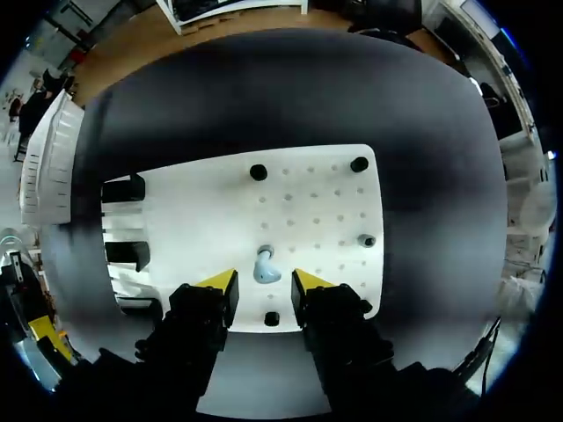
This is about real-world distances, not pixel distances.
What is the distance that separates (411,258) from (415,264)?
1.0 cm

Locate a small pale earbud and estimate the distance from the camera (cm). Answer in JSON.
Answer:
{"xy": [264, 267], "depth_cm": 11.1}

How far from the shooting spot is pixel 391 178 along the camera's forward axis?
143 mm

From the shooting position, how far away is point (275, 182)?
5.70 inches

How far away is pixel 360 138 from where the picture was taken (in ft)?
0.482

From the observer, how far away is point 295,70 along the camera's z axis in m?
0.154

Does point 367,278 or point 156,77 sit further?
point 156,77

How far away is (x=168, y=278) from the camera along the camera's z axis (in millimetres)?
148

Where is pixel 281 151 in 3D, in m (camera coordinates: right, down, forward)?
(0.009, -0.043, 0.146)

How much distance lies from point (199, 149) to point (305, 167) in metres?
0.096

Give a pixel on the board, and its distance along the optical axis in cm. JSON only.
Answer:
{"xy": [318, 212], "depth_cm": 14.2}

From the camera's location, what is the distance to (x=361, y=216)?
5.48 inches

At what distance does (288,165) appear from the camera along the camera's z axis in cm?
14.5

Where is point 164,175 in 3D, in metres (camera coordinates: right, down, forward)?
(-0.100, -0.028, 0.152)

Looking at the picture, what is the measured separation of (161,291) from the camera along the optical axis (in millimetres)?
148

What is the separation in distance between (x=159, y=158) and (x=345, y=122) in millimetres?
183
